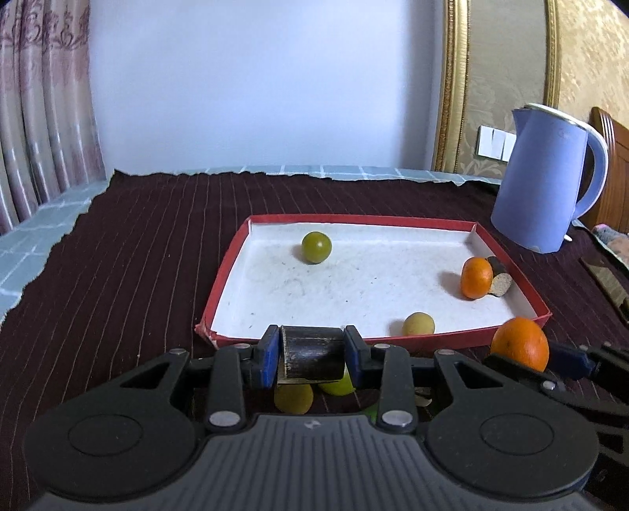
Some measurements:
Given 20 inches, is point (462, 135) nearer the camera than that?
no

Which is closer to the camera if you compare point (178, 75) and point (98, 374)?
point (98, 374)

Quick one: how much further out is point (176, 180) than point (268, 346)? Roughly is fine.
approximately 18 inches

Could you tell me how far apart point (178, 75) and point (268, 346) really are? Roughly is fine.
approximately 38 inches

